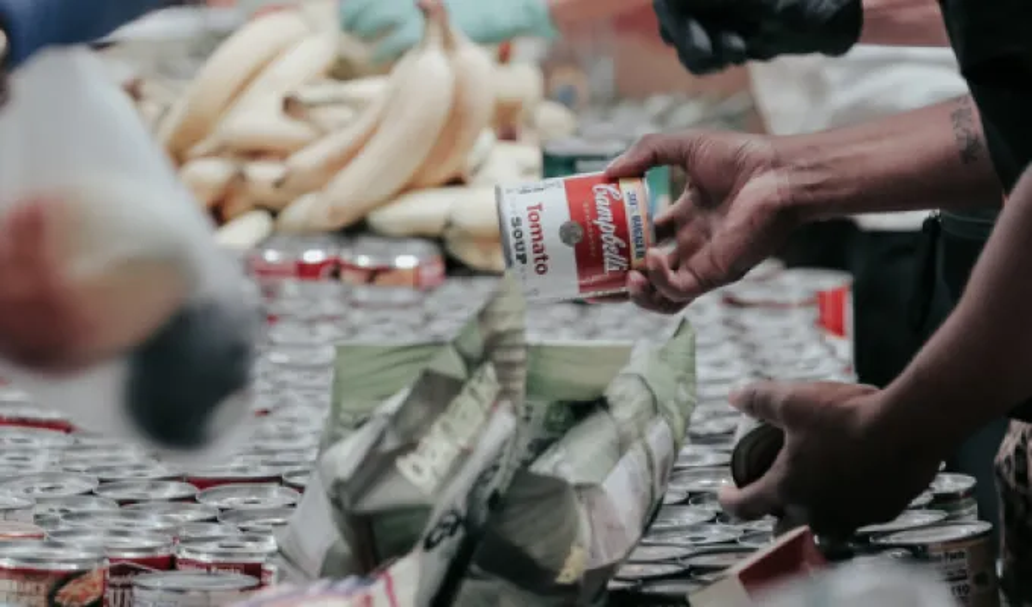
Is the pop-top can lid at (195, 581) nearer to the camera than the campbell's soup can at (574, 234), or the other way round? pop-top can lid
Tell me if the campbell's soup can at (574, 234) would slide into a 0.53 feet opening without touching the sides. True or false? true
From end to end, how long is the pop-top can lid at (195, 581) in feet? Digits only. 0.2
